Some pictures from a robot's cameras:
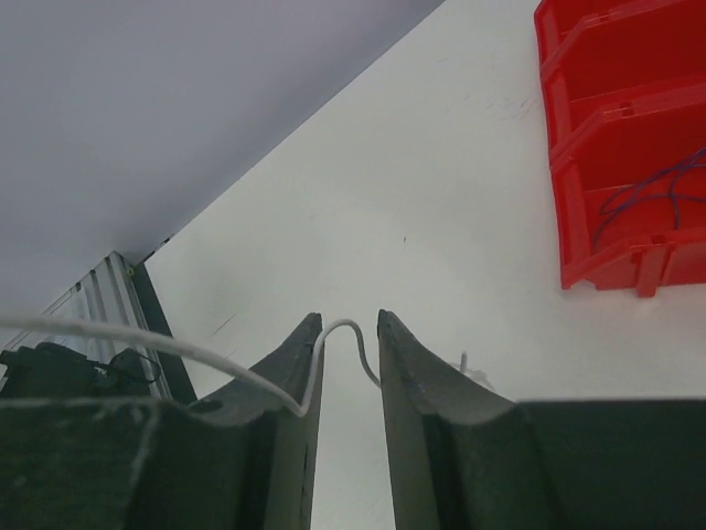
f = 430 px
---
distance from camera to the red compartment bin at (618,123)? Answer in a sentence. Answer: Along the camera's viewing axis, the red compartment bin at (618,123) is 31.9 cm out.
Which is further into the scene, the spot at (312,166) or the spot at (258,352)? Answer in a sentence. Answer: Of the two, the spot at (312,166) and the spot at (258,352), the farther is the spot at (312,166).
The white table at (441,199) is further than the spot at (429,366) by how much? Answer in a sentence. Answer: The camera's distance to the white table at (441,199) is greater than its distance to the spot at (429,366) by 35.4 cm.
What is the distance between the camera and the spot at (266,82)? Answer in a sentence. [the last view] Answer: Looking through the camera, the spot at (266,82) is about 64.6 cm away.
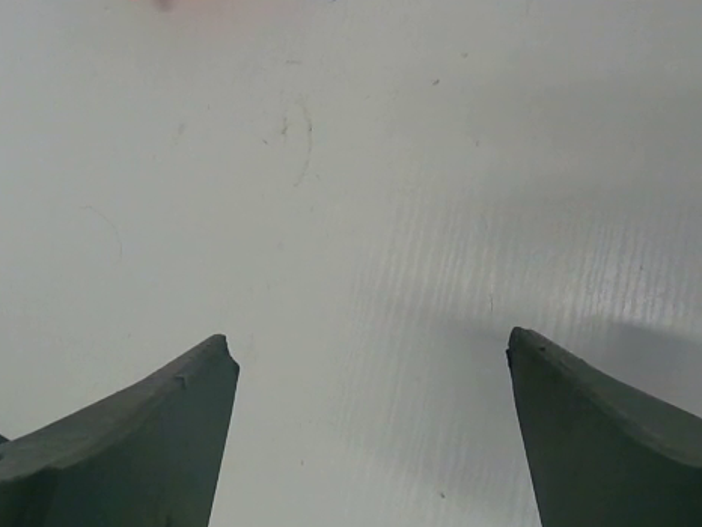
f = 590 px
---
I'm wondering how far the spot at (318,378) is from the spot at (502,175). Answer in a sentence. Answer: As the crow flies, the spot at (502,175) to the spot at (318,378) is 13.1 cm.
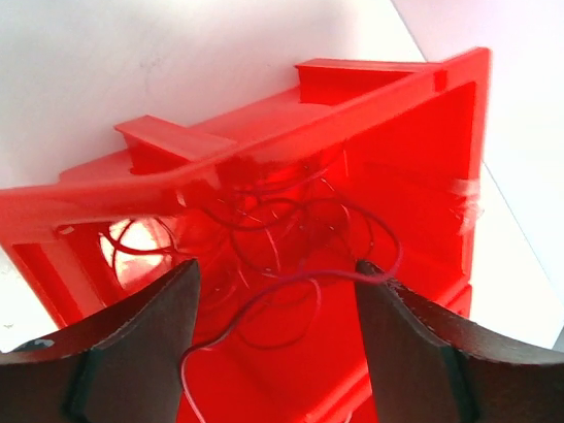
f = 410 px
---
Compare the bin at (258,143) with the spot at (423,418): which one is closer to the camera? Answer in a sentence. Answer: Of the bin at (258,143) and the spot at (423,418), the lower depth value goes to the spot at (423,418).
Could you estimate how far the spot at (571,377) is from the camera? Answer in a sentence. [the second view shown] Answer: The z-distance from the camera to the spot at (571,377) is 10.5 cm.
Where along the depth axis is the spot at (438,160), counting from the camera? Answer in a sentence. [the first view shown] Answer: The distance from the camera to the spot at (438,160) is 48.2 cm.
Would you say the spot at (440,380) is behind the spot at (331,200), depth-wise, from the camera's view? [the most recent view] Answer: Nope.
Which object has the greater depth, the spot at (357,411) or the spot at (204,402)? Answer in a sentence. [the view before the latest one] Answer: Comparing how far the spot at (357,411) and the spot at (204,402) are from the camera, the farther is the spot at (357,411).
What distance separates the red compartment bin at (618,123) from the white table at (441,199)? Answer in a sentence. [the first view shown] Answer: The estimated distance from the white table at (441,199) to the red compartment bin at (618,123) is 17.2 cm.
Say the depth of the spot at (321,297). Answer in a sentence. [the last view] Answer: From where the picture was taken, the spot at (321,297) is about 20.5 cm away.
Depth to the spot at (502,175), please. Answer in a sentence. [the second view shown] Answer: The estimated depth of the spot at (502,175) from the camera is 25.2 cm.
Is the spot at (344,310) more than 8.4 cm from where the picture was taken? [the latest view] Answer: Yep.
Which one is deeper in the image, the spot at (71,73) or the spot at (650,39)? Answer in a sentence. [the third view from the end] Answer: Out of the spot at (650,39) and the spot at (71,73), the one further from the camera is the spot at (71,73).
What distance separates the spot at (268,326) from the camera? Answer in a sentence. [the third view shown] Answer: From the lens, the spot at (268,326) is about 19.6 cm away.
